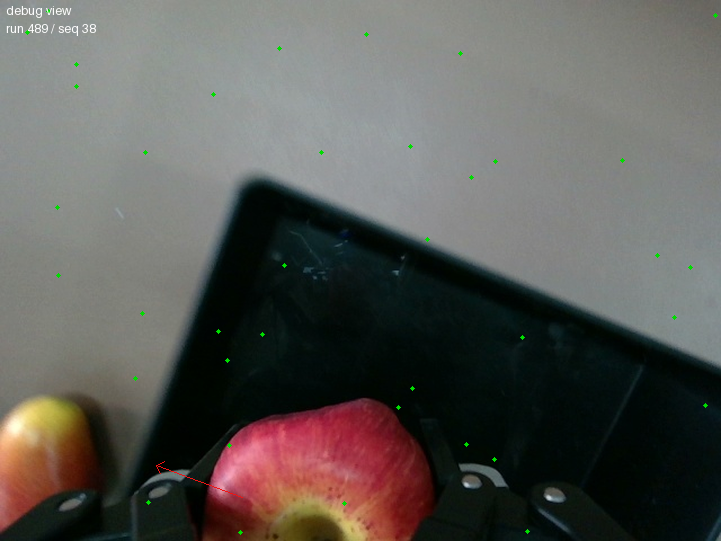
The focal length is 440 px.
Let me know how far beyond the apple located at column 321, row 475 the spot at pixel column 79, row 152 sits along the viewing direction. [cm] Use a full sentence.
Measured from the camera, the spot at pixel column 79, row 152 sits behind the apple located at column 321, row 475 by 19.0 centimeters.
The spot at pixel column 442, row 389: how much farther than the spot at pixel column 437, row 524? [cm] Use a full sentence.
Subtracting the depth of the spot at pixel column 437, row 524 from that of the spot at pixel column 442, row 389 gives 24.9 centimeters.
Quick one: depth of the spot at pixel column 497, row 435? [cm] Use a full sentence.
In this image, the depth of the spot at pixel column 497, row 435 is roughly 34.4 centimeters.
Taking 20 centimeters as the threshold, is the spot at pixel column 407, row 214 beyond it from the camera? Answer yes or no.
Yes
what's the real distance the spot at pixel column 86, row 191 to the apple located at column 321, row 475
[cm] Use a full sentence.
The straight-line distance between the spot at pixel column 86, row 191 and the apple located at column 321, row 475 is 29.4 centimeters.
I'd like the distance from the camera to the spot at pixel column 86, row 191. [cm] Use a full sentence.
In this image, the depth of the spot at pixel column 86, row 191 is roughly 31.3 centimeters.
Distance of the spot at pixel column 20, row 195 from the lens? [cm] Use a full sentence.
Measured from the camera, the spot at pixel column 20, row 195 is 31.2 centimeters away.
